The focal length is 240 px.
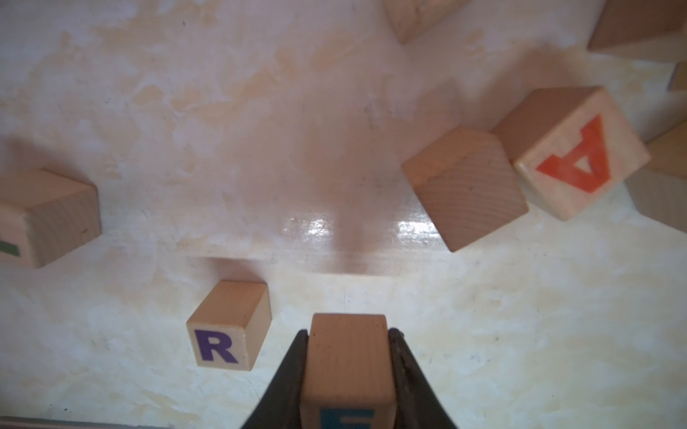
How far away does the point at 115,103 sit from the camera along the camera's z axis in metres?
0.109

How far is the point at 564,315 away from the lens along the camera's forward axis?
0.133 metres

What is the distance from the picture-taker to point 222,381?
0.574 feet

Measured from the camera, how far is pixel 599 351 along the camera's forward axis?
14.0 centimetres

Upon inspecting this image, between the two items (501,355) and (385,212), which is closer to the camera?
(385,212)

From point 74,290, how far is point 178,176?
0.375ft

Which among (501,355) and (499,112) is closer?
(499,112)

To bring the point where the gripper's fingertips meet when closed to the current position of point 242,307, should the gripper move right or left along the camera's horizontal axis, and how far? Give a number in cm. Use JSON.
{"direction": "left", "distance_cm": 5.3}

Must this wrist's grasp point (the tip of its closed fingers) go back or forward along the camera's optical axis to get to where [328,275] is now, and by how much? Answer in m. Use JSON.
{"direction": "forward", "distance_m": 0.039}

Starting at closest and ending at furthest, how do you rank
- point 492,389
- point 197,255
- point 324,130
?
1. point 324,130
2. point 197,255
3. point 492,389

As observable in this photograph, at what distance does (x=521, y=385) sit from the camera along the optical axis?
155 mm

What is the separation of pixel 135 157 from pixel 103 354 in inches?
5.93

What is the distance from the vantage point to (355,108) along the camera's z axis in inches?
4.05

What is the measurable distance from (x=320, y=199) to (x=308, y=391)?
7.3 centimetres

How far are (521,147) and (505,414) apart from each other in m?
0.182

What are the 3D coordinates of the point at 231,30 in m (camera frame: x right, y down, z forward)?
(-0.045, -0.066, 0.096)

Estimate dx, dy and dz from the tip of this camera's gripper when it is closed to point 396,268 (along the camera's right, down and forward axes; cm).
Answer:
(2.8, -2.0, 3.4)

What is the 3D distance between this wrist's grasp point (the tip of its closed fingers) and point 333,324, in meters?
0.015

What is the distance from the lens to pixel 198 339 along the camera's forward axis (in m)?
0.117

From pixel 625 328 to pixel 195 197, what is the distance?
0.242m

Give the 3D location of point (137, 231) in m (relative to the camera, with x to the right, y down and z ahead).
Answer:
(-0.115, 0.012, 0.133)

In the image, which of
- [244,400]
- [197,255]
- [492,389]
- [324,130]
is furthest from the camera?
[244,400]

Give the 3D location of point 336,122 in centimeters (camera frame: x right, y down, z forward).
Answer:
(-0.4, -3.5, 10.5)

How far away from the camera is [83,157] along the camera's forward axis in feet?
0.393

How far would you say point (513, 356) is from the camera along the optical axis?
146mm

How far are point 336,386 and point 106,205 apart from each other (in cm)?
14.7

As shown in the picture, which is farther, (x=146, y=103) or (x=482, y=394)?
(x=482, y=394)
